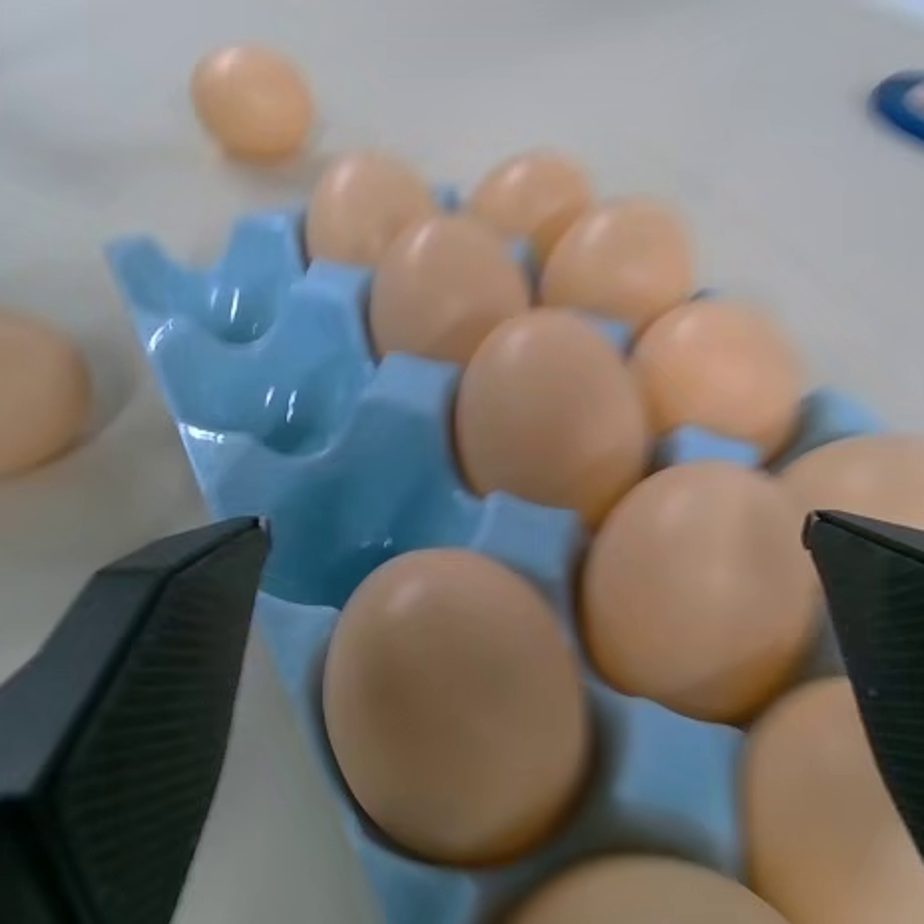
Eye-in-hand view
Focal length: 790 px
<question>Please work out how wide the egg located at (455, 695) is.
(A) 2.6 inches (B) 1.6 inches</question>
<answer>B</answer>
